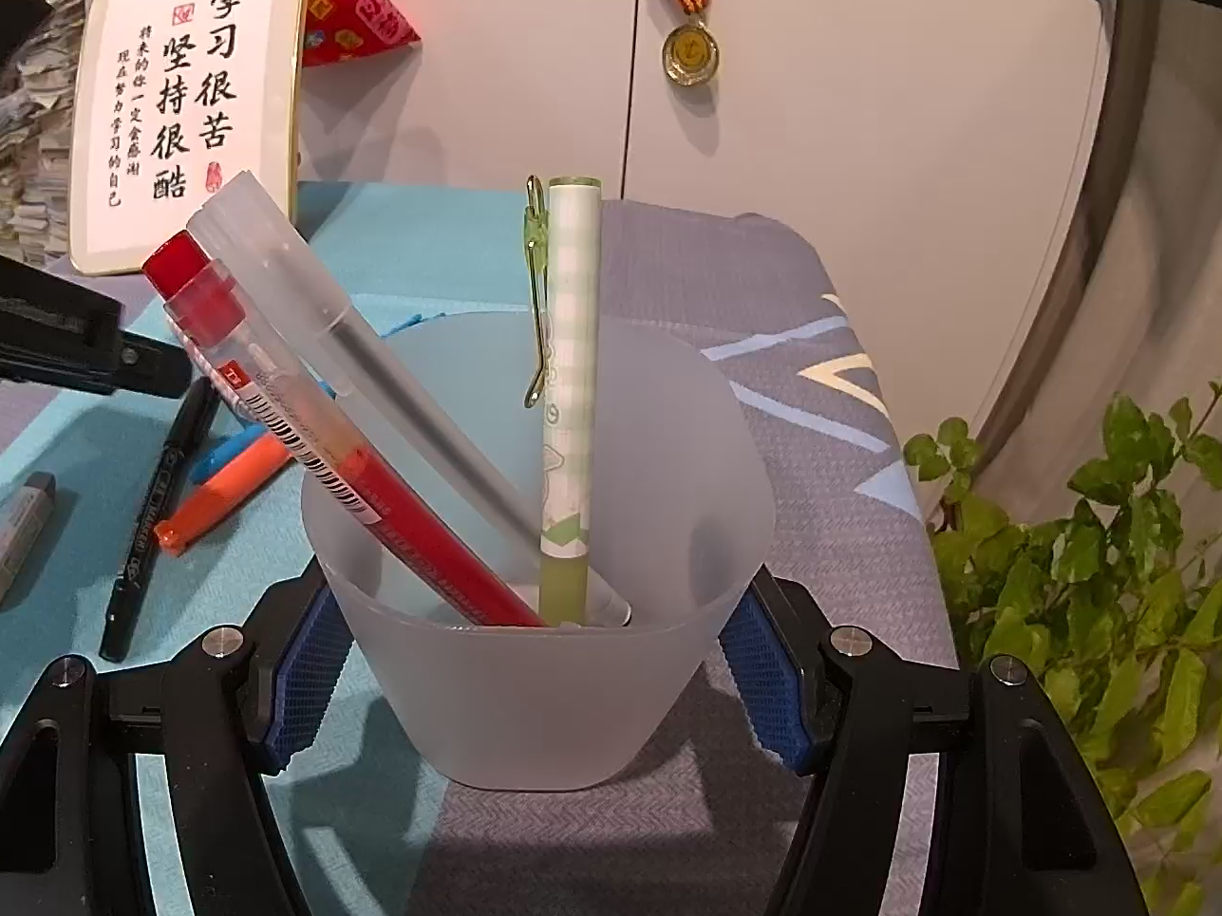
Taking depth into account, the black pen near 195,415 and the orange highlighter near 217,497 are 5.5 cm apart.
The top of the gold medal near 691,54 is 12.9 cm above the table.
